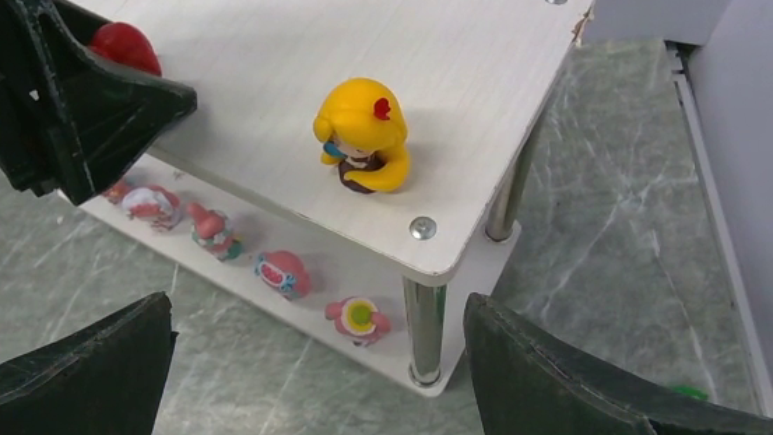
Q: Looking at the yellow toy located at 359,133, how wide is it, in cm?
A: About 3.8 cm, judging by the image.
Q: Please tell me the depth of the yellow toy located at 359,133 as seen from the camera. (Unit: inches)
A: Maybe 8.5 in.
